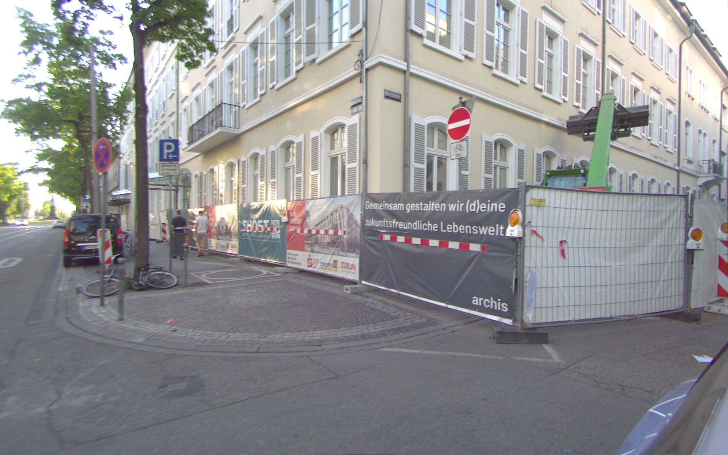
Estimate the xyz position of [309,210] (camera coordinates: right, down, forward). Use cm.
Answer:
(-127, -32, 960)

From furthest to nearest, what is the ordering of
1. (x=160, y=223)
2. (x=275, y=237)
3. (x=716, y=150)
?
(x=716, y=150) → (x=160, y=223) → (x=275, y=237)

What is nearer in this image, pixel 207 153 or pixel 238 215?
pixel 238 215

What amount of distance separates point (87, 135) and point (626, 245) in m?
29.3

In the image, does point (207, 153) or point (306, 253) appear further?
point (207, 153)

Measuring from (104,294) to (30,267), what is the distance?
8.10m

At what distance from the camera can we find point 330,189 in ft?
33.7

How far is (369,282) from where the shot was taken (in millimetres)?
7543

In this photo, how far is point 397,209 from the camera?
270 inches

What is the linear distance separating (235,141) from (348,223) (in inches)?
365

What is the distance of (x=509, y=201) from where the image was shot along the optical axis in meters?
5.08

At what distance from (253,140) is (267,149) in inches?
51.6

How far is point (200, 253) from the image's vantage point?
586 inches

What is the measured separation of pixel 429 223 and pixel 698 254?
445 cm

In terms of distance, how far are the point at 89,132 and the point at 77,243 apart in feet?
44.1

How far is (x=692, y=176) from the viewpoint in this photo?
23917 mm

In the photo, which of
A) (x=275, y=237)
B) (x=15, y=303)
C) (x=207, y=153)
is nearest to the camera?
(x=15, y=303)

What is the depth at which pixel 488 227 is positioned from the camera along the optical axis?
5.36 metres

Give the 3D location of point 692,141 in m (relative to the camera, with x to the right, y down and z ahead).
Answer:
(21.90, -5.19, 24.72)

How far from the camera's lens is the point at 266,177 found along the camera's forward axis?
1307 centimetres

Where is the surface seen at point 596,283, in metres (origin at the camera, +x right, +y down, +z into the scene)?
(3.39, 0.83, 5.37)

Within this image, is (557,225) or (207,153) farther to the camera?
(207,153)

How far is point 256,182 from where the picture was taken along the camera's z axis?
14.5m
